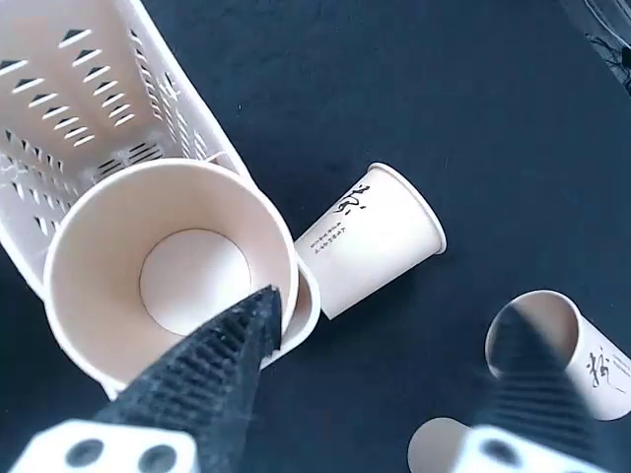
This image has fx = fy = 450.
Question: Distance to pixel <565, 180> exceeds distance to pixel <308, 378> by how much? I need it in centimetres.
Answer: About 5.5 cm.

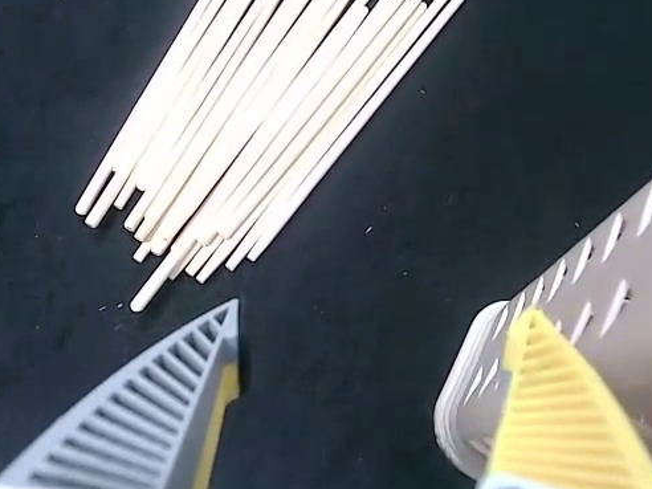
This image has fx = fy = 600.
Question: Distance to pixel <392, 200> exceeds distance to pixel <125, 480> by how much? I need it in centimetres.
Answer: About 20.0 cm.

